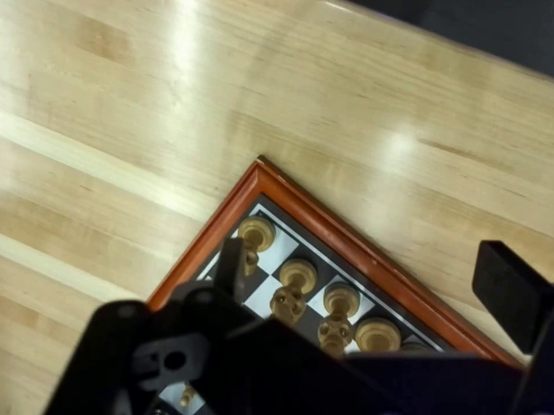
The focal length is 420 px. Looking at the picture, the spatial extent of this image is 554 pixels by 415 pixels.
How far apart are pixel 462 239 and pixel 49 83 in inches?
14.18

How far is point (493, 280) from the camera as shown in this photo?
0.477ft

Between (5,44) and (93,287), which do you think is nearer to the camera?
(5,44)

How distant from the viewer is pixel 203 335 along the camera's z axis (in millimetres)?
103

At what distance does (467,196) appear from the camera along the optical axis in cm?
31.1

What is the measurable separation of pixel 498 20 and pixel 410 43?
1.040 m

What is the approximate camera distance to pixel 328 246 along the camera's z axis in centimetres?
33.3

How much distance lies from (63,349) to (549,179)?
1.625 feet

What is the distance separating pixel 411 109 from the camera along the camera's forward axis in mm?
300

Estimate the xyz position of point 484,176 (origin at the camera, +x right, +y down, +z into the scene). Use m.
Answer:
(0.150, -0.023, 0.303)

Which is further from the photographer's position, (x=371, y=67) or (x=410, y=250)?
(x=410, y=250)

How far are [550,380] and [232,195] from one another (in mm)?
286

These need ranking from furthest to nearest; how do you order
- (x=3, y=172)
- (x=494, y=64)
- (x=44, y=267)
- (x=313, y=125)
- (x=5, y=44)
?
(x=44, y=267) → (x=3, y=172) → (x=5, y=44) → (x=313, y=125) → (x=494, y=64)

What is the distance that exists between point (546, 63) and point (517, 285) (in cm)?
124.7

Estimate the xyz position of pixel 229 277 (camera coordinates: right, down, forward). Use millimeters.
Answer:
(-14, 21, 126)

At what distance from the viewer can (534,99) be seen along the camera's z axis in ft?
0.915

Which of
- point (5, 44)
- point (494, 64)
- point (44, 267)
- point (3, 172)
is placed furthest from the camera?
point (44, 267)

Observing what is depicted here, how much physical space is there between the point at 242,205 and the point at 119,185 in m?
0.118

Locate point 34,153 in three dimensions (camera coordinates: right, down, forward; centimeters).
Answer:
(-22.0, -5.0, 39.0)

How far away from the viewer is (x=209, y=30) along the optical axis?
31.4 cm

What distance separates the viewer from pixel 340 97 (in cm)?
30.8

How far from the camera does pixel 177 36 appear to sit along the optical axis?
1.054ft

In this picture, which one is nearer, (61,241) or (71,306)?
(61,241)
